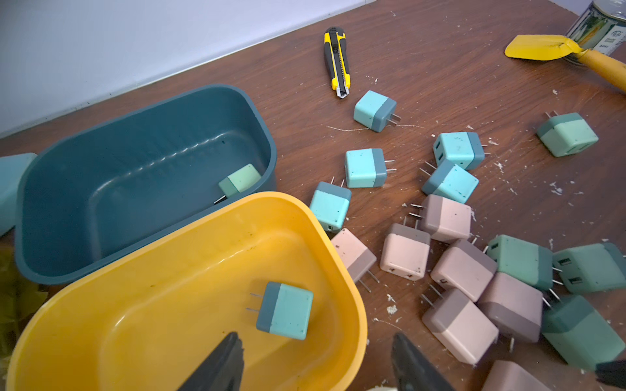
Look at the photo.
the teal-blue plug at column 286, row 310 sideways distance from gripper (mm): 24 to the left
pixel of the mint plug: column 239, row 180
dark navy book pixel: Dark navy book not visible.
